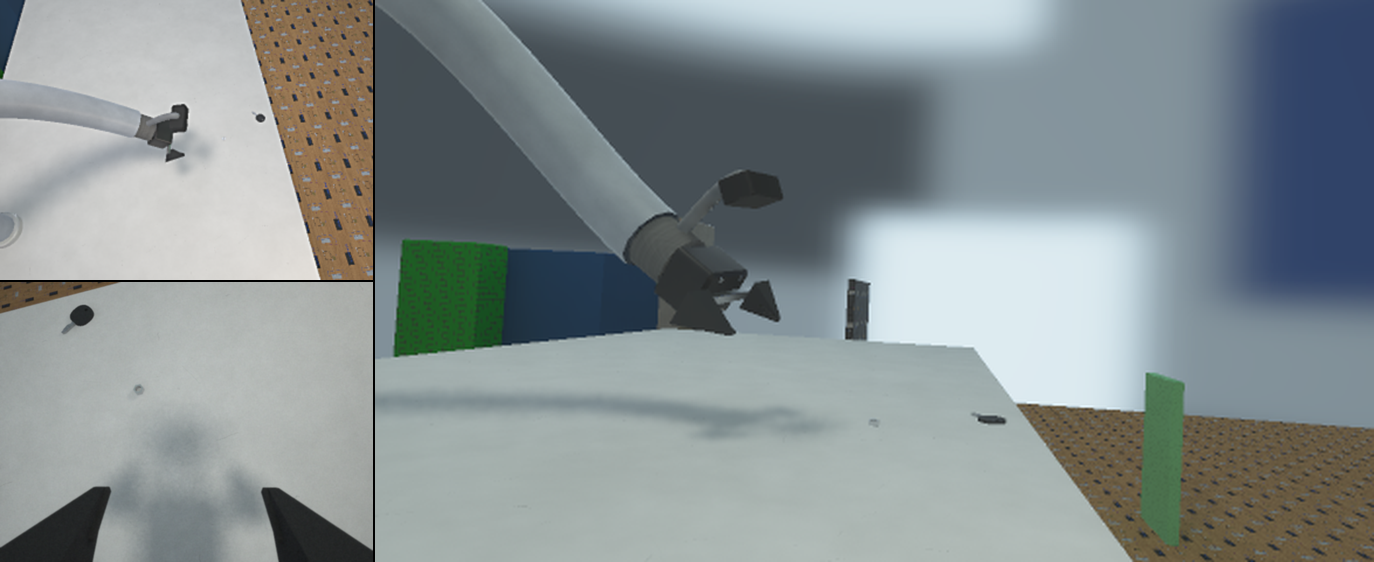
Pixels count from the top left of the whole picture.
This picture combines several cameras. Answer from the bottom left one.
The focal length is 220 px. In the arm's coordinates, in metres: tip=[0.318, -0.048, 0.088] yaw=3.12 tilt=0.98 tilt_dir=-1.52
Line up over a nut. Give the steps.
Nut: at (138, 387)
Where the gripper would land, going straight down: (198, 490)
Offset right in the picture ≈ -0.062 m
Offset up in the picture ≈ 0.104 m
Picture right, in the arm's axes = (cos(yaw), sin(yaw)) = (cos(3.12), sin(3.12)) = (-1.000, 0.022)
Picture up, in the arm's axes = (-sin(yaw), cos(yaw)) = (-0.022, -1.000)
Move = offset right × picture right + offset up × picture up = -0.062 × (-1.000, 0.022) + 0.104 × (-0.022, -1.000) = (0.060, -0.105) m
New position = tip + move = (0.318, -0.048) + (0.060, -0.105) = (0.378, -0.153) m
Length of the move = √(0.060² + (-0.105)²) = 0.121 m
Lined up already (within 0.02 m)? 0.121 ≥ 0.02, so no
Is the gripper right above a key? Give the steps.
Key: at (79, 318)
Where the gripper would land, going straight down: (198, 490)
Offset right in the picture ≈ -0.143 m
Offset up in the picture ≈ 0.201 m
Picture right, in the arm's axes = (cos(yaw), sin(yaw)) = (cos(3.12), sin(3.12)) = (-1.000, 0.022)
Picture up, in the arm's axes = (-sin(yaw), cos(yaw)) = (-0.022, -1.000)
Move = offset right × picture right + offset up × picture up = -0.143 × (-1.000, 0.022) + 0.201 × (-0.022, -1.000) = (0.139, -0.204) m
New position = tip + move = (0.318, -0.048) + (0.139, -0.204) = (0.457, -0.252) m
Length of the move = √(0.139² + (-0.204)²) = 0.247 m
Lined up (within 0.02 m)? 0.247 ≥ 0.02, so no
